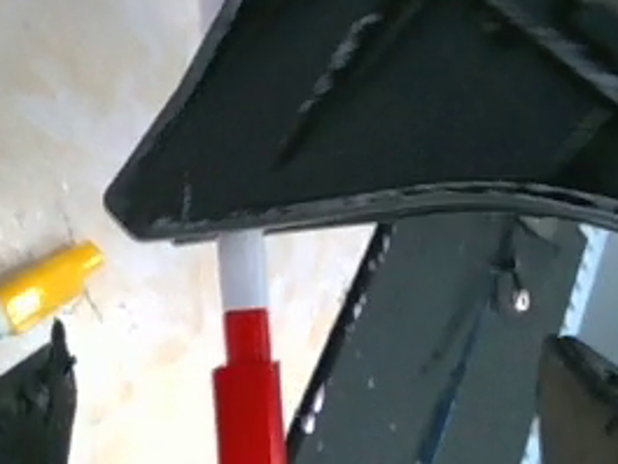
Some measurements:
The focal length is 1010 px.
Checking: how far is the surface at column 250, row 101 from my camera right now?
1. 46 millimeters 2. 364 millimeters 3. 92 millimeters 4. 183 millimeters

4. 183 millimeters

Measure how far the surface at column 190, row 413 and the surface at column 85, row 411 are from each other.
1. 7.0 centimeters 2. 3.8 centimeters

2. 3.8 centimeters

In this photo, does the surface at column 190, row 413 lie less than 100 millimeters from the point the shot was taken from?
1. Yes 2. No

2. No

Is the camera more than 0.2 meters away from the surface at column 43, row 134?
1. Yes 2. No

1. Yes

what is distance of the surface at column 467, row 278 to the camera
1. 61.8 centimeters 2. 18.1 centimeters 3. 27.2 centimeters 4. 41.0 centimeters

4. 41.0 centimeters

